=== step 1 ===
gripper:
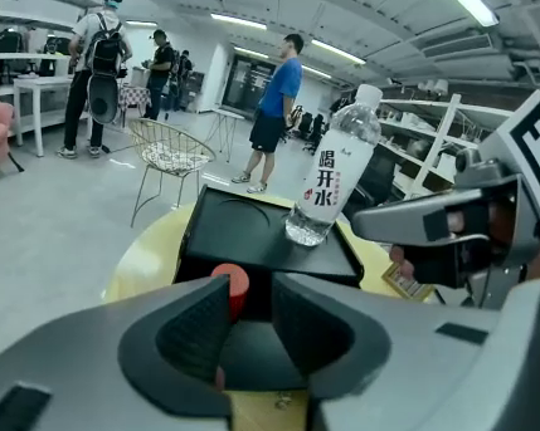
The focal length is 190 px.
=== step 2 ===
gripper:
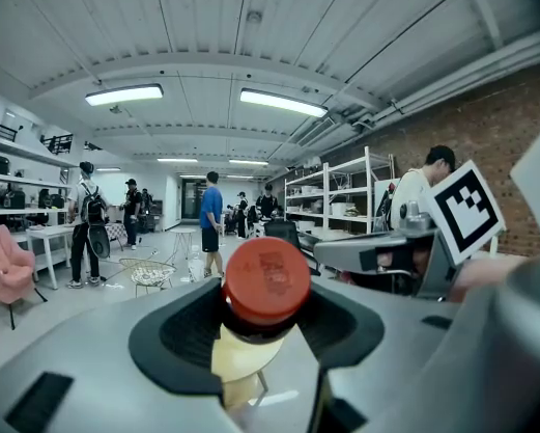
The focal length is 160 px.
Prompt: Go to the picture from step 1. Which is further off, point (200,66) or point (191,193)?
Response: Point (200,66).

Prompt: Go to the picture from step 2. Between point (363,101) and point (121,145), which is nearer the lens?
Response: Point (363,101).

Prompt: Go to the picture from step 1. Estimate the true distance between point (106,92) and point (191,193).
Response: 1.20 m.

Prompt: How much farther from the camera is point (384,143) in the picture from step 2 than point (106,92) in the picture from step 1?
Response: 1.15 m.

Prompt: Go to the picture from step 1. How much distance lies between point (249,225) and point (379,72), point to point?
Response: 5.32 m.

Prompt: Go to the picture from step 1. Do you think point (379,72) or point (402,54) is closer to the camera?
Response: Point (402,54).

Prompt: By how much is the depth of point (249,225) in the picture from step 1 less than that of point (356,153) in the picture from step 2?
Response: 2.53 m.

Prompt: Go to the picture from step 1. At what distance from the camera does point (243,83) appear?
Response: 4.16 m.

